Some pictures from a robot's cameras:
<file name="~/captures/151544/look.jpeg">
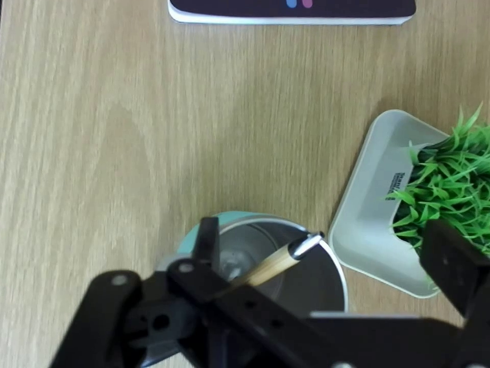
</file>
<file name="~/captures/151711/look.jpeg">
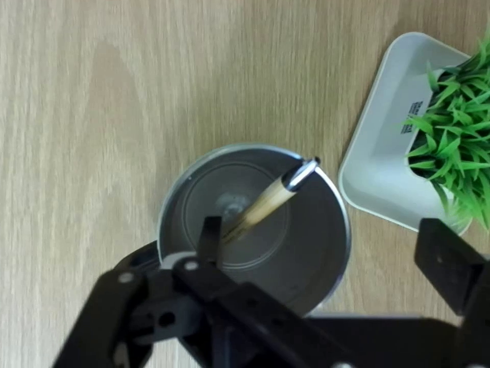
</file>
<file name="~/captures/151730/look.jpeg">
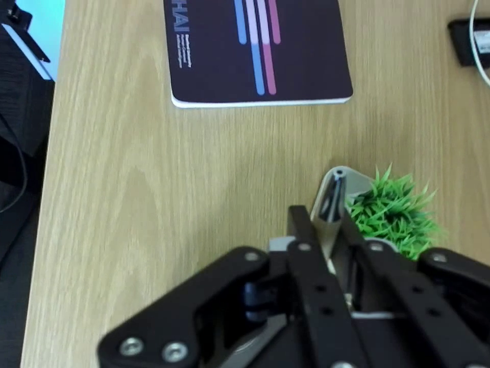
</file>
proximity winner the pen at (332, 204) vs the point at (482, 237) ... The pen at (332, 204).
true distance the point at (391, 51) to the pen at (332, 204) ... 39.1 cm.
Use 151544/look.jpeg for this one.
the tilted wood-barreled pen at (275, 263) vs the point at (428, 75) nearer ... The tilted wood-barreled pen at (275, 263).
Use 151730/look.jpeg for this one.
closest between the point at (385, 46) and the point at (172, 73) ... The point at (172, 73).
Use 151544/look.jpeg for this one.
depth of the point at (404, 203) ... 26.5 cm.
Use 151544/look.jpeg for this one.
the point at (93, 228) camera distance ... 26.8 cm.
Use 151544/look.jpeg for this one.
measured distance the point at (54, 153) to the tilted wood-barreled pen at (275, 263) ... 17.5 cm.
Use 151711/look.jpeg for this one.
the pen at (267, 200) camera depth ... 18.1 cm.
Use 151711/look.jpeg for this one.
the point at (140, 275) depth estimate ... 11.1 cm.
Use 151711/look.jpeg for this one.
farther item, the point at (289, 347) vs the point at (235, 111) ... The point at (235, 111).
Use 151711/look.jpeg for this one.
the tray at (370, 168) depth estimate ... 28.1 cm.
